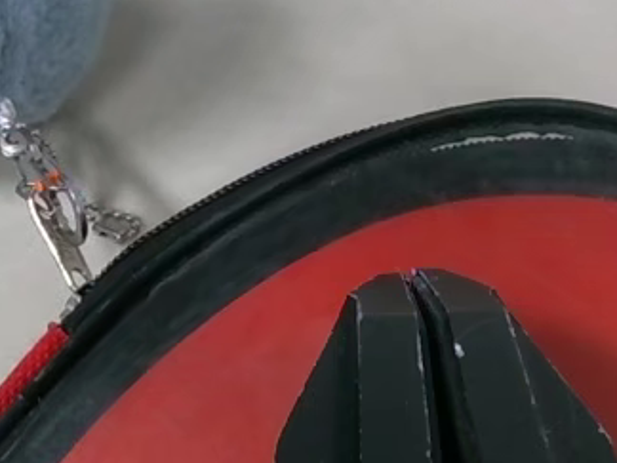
Given the black zip edging at column 296, row 172 and the spot at column 572, row 27, the farther one from the lens is the spot at column 572, row 27.
In the real scene, the spot at column 149, row 427 and the black zip edging at column 296, row 172 are separated by 47 millimeters, point to point.
Checking the spot at column 149, row 427 against the spot at column 423, row 441, the farther from the camera turns out to be the spot at column 149, row 427.
The camera is separated from the spot at column 210, row 355 by 118 millimeters.
The z-distance from the camera to the spot at column 231, row 191 is 128 millimeters.
